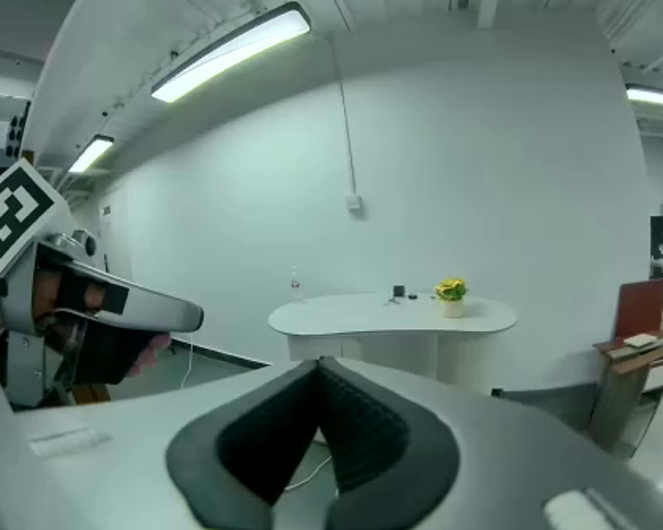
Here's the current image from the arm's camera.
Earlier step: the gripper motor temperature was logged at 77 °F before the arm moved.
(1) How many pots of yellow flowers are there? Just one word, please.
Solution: One
(2) Along the viewing direction, how far away is the table at [390, 309]?
Solution: 113 cm
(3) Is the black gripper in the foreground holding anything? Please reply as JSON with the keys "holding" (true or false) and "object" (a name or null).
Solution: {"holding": false, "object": null}
(4) So how far is the point at [215, 276] from the table at [390, 309]?
Solution: 155 cm
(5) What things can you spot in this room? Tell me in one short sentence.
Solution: I can see a black gripper, white tables, a clear bottle, a potted plant, ceiling lights and another device with a black-and-white marker.
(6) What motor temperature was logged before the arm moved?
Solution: 77 °F
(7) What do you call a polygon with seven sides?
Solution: A heptagon
